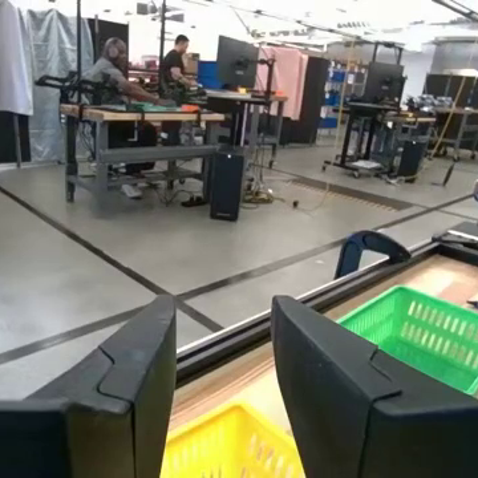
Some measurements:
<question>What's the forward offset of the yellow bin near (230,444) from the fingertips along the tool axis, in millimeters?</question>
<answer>108 millimeters.</answer>
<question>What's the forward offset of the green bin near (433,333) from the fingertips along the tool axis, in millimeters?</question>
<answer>283 millimeters.</answer>
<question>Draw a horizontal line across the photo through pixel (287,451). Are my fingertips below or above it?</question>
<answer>Above.</answer>
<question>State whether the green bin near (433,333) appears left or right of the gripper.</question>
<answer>Right.</answer>
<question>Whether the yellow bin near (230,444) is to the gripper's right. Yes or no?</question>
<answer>Yes.</answer>
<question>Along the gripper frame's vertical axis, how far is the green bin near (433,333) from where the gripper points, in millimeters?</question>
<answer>Down by 181 millimeters.</answer>
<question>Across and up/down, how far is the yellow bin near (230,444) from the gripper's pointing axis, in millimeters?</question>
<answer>Right by 14 millimeters and down by 150 millimeters.</answer>
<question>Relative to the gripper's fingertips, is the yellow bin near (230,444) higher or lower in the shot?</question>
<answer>Lower.</answer>
